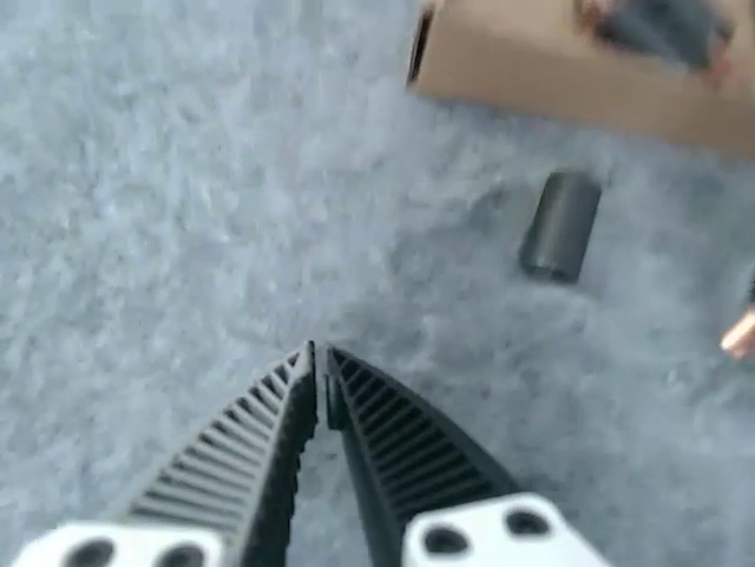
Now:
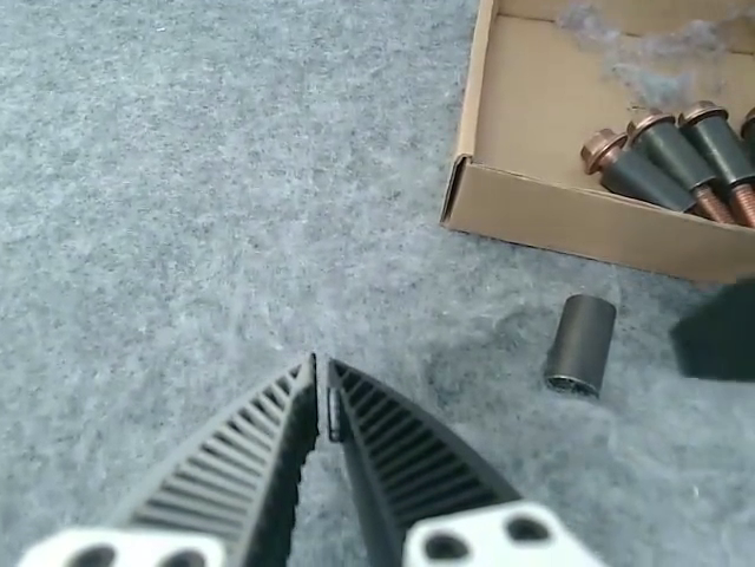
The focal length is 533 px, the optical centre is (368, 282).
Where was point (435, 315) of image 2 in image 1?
[403, 199]
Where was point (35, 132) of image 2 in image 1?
out of view
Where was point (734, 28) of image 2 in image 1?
out of view
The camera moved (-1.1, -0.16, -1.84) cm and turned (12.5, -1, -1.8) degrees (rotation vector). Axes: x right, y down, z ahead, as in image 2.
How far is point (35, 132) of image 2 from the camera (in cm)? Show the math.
Same point in image 1: out of view, so can't triangulate
Depth by eye ≈ 23.4 cm
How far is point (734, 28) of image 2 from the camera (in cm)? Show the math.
Same point in image 1: out of view, so can't triangulate
Depth by eye ≈ 25.3 cm
